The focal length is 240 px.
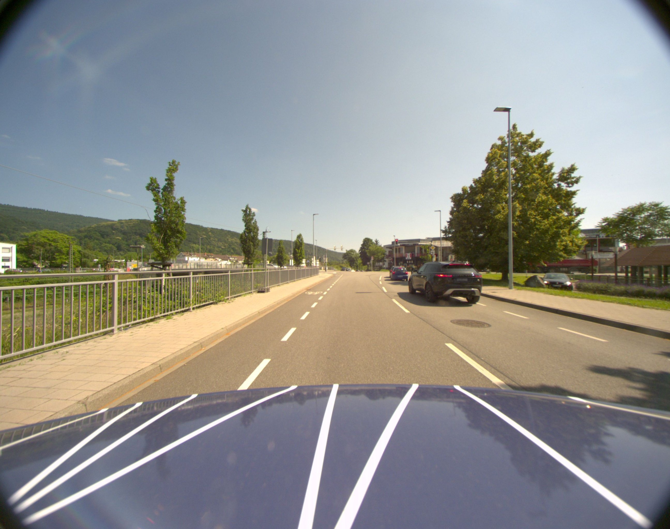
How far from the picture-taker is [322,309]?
9.00 metres

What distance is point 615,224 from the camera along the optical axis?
28.8 meters

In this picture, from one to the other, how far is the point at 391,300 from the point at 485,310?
3685 mm

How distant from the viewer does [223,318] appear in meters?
7.08

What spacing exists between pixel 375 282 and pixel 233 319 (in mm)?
16342

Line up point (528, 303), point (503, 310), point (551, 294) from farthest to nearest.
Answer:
point (551, 294) > point (528, 303) > point (503, 310)

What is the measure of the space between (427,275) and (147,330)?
384 inches

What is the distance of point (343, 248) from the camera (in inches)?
2273

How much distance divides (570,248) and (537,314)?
10.5 metres

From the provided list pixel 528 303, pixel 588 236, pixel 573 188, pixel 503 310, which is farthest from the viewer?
pixel 588 236

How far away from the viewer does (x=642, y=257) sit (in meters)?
17.2

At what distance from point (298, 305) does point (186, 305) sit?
13.6 ft

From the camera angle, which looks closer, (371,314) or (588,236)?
(371,314)

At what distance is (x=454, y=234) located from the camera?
789 inches

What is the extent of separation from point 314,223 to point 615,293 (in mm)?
30209

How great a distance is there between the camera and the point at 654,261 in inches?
641

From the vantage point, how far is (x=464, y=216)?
18.1 m

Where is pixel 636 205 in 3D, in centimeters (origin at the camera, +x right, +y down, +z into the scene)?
(3554, -729, 2785)

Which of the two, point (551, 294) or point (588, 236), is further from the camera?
point (588, 236)

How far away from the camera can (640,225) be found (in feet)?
91.7

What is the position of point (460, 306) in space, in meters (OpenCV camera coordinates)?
(5.04, 1.60, 9.56)

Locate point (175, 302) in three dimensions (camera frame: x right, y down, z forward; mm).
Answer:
(-4871, 1076, 7122)

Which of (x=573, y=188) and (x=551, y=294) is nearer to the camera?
(x=551, y=294)
